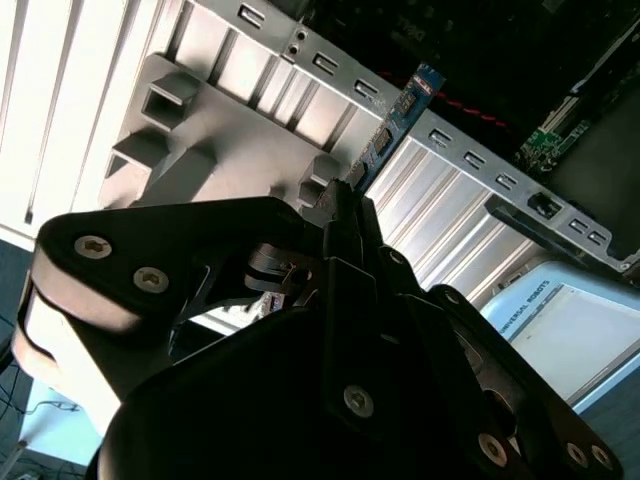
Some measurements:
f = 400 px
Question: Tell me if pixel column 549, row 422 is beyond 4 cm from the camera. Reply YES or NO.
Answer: YES.

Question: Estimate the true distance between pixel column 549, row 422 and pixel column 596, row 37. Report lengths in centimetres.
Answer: It comes to 27.8 cm.

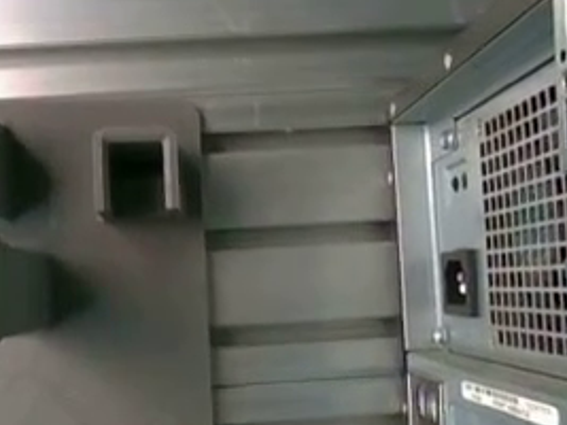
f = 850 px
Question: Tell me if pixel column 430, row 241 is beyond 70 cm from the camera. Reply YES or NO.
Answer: NO.

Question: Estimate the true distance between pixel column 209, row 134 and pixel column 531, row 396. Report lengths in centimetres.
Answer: It comes to 17.9 cm.

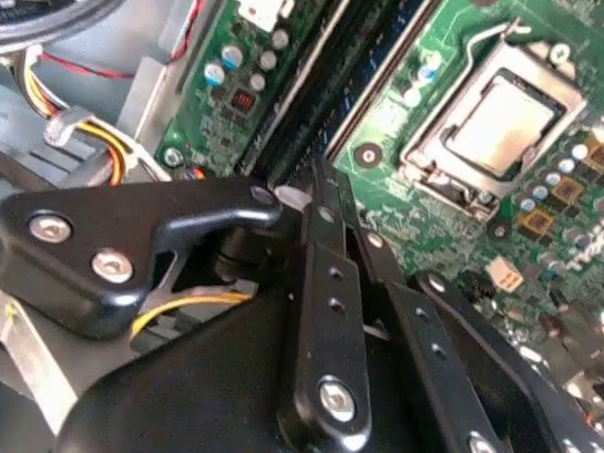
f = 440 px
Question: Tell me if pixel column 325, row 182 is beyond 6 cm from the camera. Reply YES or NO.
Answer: YES.

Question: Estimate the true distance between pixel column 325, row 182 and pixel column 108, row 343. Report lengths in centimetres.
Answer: It comes to 9.1 cm.

